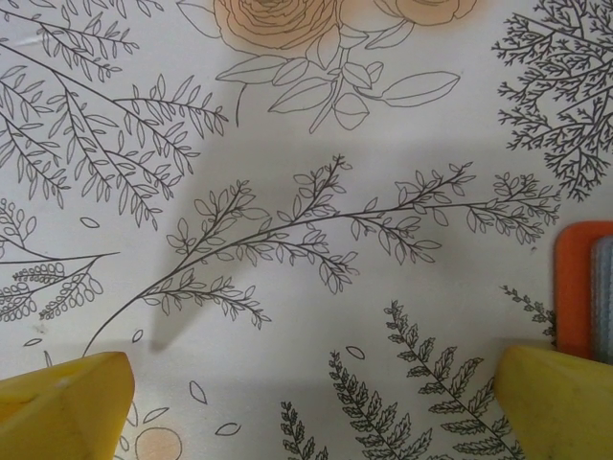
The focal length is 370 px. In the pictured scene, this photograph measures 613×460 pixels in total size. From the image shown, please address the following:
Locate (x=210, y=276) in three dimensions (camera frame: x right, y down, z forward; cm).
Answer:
(-2.6, 1.2, 9.9)

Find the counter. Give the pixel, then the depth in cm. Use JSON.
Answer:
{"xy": [287, 144], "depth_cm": 10.0}

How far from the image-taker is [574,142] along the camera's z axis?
0.09 m

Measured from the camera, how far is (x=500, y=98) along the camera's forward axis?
96 millimetres

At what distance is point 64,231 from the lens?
10.3cm

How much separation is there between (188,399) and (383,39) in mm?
109

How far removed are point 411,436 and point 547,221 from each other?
0.06 meters

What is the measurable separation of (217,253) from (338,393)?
0.157ft

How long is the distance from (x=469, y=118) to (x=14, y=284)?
0.13 m

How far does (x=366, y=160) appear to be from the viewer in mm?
98

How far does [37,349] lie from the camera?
102 millimetres

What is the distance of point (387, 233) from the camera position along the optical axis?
0.316ft

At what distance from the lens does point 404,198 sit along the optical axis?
0.317 ft

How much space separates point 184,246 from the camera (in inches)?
3.95

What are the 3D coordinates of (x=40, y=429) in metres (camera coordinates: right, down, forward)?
(-0.047, 0.035, 0.065)
